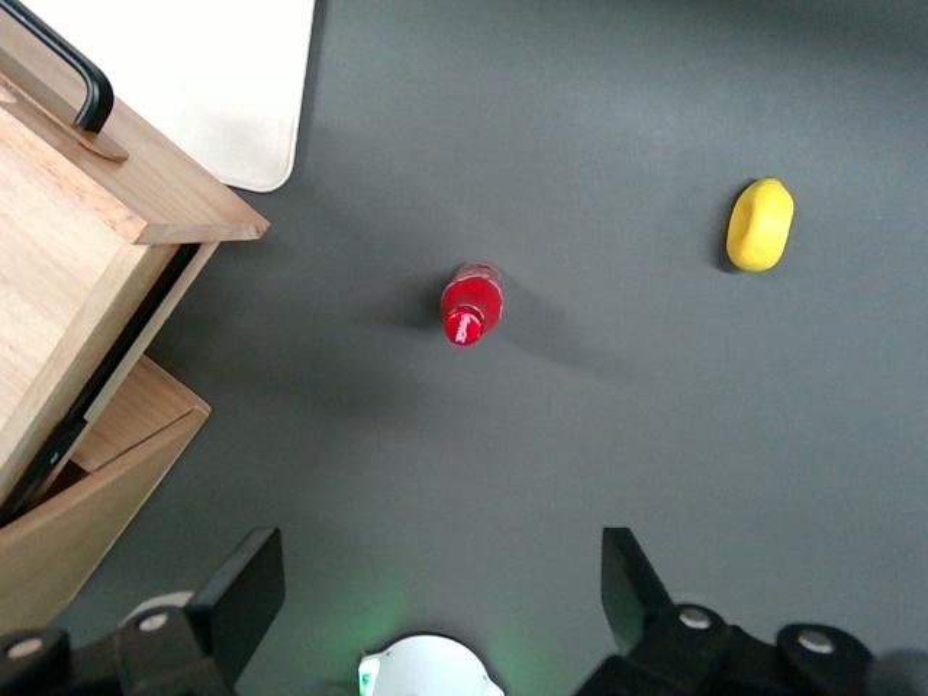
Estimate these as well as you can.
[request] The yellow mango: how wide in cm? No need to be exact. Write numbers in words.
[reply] five centimetres
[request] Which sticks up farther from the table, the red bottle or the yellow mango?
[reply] the red bottle
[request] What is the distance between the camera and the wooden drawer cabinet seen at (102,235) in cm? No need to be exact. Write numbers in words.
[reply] thirty-six centimetres
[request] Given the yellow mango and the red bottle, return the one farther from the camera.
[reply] the yellow mango
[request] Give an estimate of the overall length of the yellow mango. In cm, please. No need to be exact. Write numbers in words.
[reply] nine centimetres
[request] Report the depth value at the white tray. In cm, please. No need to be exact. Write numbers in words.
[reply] fifty-five centimetres
